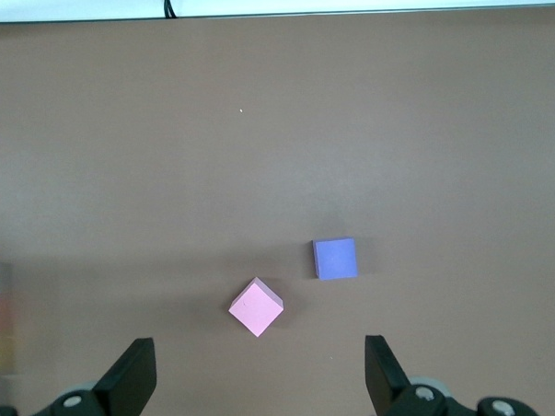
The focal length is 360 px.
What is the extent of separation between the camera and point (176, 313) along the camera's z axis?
0.607 m

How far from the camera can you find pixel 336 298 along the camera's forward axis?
60.7 cm

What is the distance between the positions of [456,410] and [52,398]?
0.718 m

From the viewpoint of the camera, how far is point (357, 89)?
24.08 inches

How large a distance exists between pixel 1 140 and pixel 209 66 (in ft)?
1.231

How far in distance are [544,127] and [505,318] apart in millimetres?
341

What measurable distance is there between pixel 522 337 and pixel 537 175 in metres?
0.284

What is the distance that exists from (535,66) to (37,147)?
2.858ft

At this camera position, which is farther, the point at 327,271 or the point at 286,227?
the point at 286,227

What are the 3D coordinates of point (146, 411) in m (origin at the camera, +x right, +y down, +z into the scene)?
(-0.224, 0.350, 0.604)

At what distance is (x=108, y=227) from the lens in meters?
0.608

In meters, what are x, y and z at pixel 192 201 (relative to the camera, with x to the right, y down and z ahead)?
(-0.144, -0.012, 0.609)

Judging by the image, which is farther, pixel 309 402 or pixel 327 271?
pixel 309 402

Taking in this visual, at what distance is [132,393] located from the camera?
12.6 centimetres

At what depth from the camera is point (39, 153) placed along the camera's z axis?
61.0 centimetres

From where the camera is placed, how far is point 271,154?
0.610m

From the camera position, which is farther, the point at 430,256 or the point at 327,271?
the point at 430,256

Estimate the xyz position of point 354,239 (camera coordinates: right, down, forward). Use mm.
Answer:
(133, 55, 609)

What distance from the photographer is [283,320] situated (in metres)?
0.607

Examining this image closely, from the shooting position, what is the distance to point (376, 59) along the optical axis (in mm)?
612

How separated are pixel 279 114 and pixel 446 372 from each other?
20.95 inches
